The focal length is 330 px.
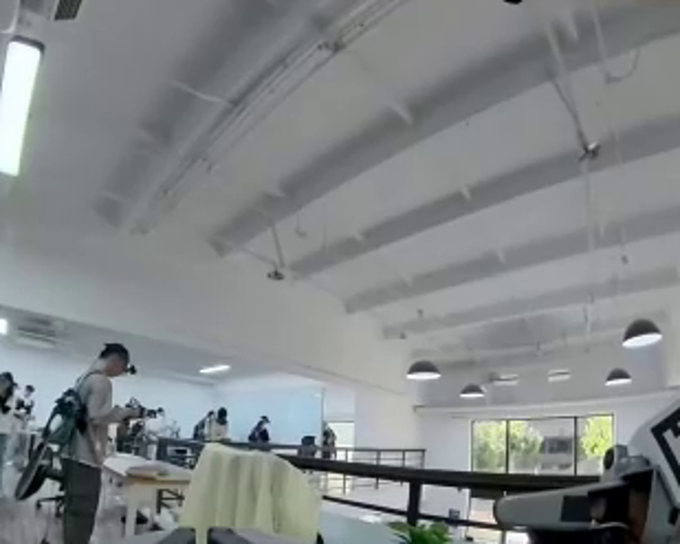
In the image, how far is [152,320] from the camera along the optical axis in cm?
346.7

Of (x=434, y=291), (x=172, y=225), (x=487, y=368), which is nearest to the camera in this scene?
(x=172, y=225)

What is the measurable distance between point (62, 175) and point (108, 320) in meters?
1.648

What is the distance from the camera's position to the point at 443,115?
300.3 centimetres

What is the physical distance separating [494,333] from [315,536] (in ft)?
24.532

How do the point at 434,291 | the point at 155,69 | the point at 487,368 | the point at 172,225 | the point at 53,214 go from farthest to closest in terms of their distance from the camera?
the point at 487,368 > the point at 434,291 > the point at 172,225 > the point at 53,214 > the point at 155,69

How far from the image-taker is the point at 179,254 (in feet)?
13.324

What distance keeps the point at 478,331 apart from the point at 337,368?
3.244 m

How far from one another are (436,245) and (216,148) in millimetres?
3483

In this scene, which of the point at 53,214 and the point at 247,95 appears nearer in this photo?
the point at 247,95

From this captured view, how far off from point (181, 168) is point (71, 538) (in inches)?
122.29

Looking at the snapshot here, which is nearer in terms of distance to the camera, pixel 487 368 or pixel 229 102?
pixel 229 102

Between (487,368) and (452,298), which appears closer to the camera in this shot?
(452,298)

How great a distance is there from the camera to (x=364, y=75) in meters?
2.737

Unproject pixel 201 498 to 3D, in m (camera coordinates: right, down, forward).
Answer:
(-0.325, 0.591, 0.687)

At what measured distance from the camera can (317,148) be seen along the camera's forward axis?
132.54 inches

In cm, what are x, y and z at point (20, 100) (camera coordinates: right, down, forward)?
(-165.0, -116.2, 133.1)

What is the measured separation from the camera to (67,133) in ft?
7.376

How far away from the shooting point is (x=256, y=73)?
87.47 inches

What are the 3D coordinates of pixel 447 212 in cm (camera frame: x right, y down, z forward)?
(131.9, -73.4, 443.3)

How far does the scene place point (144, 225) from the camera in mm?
3454

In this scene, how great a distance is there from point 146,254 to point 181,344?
1.228m

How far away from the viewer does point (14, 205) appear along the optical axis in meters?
2.485
